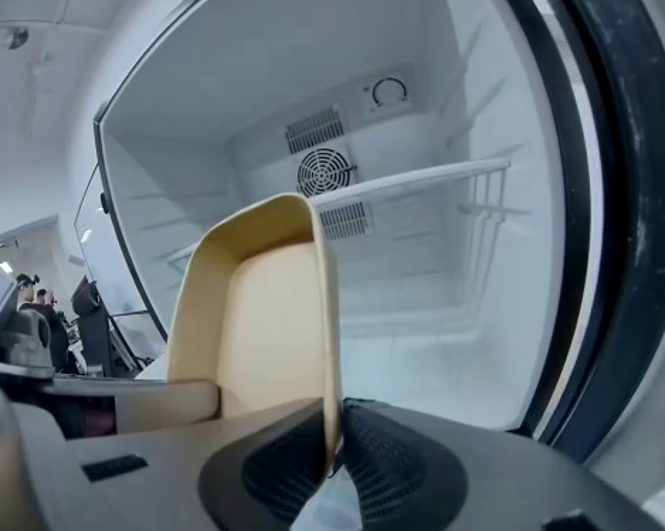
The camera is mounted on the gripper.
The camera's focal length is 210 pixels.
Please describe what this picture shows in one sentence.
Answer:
A gripper holds a pale yellow tray in front of the open, empty white interior of a refrigerator, with people visible in the background at the left.
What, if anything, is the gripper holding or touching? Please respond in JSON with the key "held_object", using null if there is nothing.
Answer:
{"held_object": "pale yellow rectangular tray with rounded corners"}
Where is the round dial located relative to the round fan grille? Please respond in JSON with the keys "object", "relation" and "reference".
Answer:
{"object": "round dial", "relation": "above and to the right of", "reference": "round fan grille"}
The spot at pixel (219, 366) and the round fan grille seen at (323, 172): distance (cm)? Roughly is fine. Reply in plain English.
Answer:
I get 28cm.
